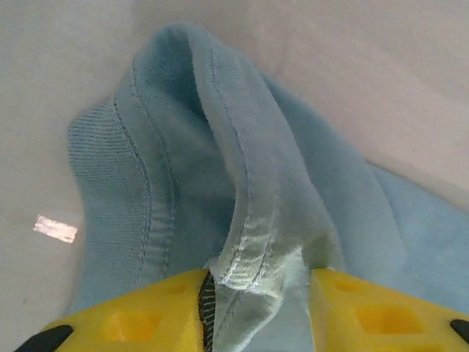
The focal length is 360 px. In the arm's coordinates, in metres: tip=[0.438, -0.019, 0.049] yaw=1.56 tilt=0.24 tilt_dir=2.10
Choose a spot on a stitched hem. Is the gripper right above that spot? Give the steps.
Stitched hem: pixel (246, 246)
Spot straight below the gripper: (261, 286)
Offset right in the picture ≈ -0.003 m
Offset up in the picture ≈ 0.015 m
Picture right, in the arm's axes = (cos(yaw), sin(yaw)) = (cos(1.56), sin(1.56)) = (0.011, 1.000)
Picture up, in the arm's axes = (-sin(yaw), cos(yaw)) = (-1.000, 0.011)
Move = offset right × picture right + offset up × picture up = -0.003 × (0.011, 1.000) + 0.015 × (-1.000, 0.011) = (-0.015, -0.003) m
Goal = tip + move = (0.438, -0.019) + (-0.015, -0.003) = (0.423, -0.022) m
Distance to move = √((-0.015)² + (-0.003)²) = 0.015 m
Lined up (within 0.02 m)? 0.015 < 0.02, so yes
